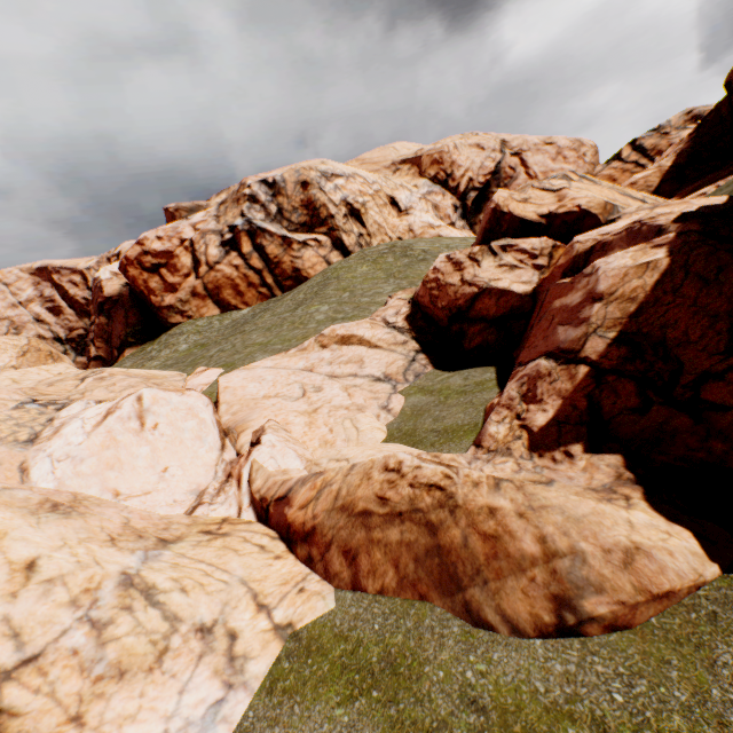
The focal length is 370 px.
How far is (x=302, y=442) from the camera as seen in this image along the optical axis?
35.3ft

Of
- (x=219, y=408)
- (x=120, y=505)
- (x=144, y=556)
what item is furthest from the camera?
(x=219, y=408)

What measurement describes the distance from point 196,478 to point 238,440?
5.18 feet

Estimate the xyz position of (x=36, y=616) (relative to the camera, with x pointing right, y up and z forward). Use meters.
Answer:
(-4.27, -3.23, 4.73)

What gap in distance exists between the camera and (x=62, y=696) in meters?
4.48

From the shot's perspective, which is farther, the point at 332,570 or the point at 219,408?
the point at 219,408

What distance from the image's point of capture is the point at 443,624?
4.98 metres

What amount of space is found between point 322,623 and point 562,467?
16.0 ft

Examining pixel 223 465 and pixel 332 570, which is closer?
pixel 332 570

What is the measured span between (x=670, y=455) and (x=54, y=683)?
9.14 meters

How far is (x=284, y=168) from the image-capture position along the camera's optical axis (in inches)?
1807

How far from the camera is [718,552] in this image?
13.9ft

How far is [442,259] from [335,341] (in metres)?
6.21

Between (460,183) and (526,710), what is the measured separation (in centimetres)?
5983

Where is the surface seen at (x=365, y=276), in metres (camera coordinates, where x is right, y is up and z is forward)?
(-0.05, 7.83, 31.94)

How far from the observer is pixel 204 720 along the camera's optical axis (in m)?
4.81

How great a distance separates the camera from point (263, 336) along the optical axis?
24906 mm

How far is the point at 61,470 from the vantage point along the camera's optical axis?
8.48 meters

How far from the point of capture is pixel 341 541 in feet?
21.7

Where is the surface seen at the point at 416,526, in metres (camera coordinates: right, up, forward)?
(0.80, -2.56, 5.87)

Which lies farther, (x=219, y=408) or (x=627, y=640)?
(x=219, y=408)

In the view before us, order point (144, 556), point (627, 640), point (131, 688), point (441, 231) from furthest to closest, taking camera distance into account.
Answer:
point (441, 231), point (144, 556), point (131, 688), point (627, 640)

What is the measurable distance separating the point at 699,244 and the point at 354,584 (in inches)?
377
